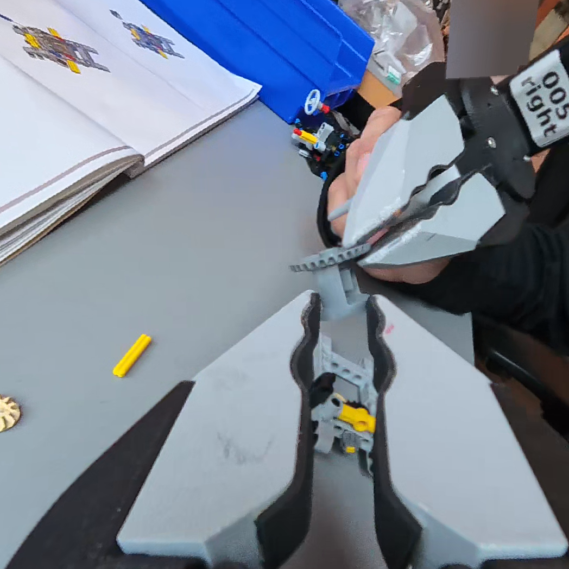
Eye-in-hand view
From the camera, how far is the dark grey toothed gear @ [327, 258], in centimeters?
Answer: 15 cm
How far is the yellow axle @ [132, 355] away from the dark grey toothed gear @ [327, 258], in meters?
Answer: 0.09 m
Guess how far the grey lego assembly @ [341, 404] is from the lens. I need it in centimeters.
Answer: 20 cm
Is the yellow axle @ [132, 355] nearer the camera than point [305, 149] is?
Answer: yes
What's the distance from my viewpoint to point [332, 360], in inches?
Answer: 10 in
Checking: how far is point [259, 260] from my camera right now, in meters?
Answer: 0.29 m
